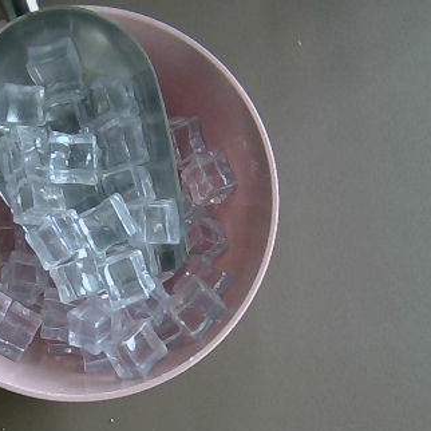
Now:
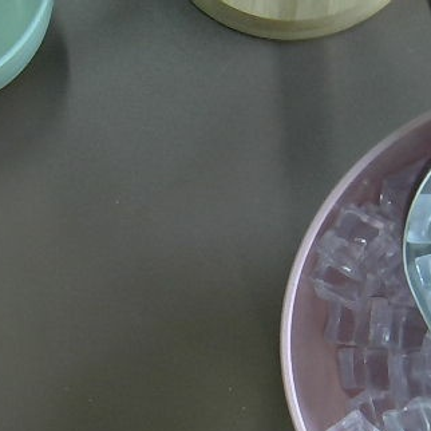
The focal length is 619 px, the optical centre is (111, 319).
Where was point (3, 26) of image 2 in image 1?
out of view
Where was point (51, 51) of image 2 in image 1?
out of view
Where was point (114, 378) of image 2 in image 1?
out of view
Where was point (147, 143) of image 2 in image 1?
out of view
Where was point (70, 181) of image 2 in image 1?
out of view
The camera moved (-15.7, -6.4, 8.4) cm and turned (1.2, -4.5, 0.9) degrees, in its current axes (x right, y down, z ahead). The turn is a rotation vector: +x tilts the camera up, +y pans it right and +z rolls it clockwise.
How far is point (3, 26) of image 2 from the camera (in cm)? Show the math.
In image 1: out of view, so can't triangulate
Depth by eye ≈ 35.5 cm
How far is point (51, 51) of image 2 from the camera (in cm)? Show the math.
In image 1: out of view, so can't triangulate
Depth by eye ≈ 36.0 cm
